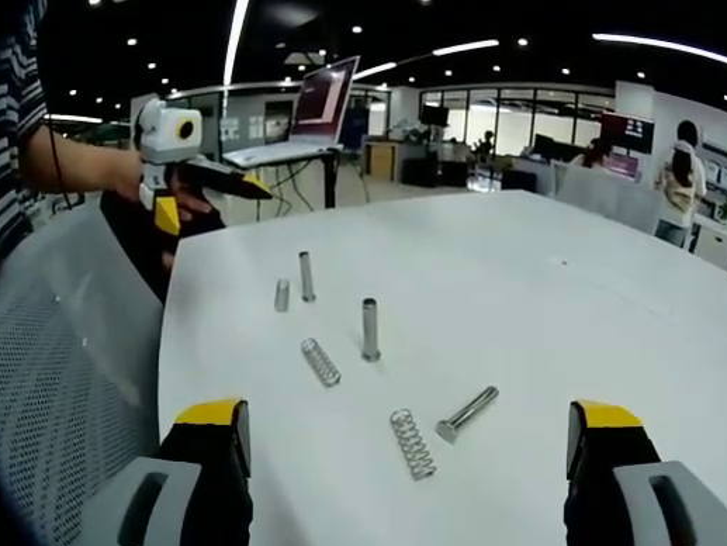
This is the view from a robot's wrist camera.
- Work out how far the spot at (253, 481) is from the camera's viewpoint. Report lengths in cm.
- 15.0 cm
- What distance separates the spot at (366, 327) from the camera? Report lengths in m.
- 0.244 m
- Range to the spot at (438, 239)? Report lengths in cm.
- 54.0 cm
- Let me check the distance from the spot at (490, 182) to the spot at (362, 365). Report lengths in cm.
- 521.5 cm
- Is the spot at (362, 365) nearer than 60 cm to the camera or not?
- yes
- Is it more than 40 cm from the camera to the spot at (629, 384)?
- no
